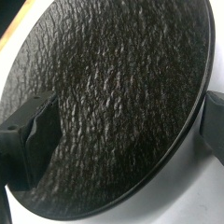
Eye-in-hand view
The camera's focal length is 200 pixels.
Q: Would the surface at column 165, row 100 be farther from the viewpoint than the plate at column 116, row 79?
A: No.
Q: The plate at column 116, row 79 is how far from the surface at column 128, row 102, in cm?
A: Approximately 2 cm.
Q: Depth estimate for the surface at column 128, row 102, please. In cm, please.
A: Approximately 13 cm.
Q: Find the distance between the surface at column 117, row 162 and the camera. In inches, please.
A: Approximately 5 in.
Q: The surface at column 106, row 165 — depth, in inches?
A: Approximately 5 in.
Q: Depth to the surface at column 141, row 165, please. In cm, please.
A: Approximately 11 cm.
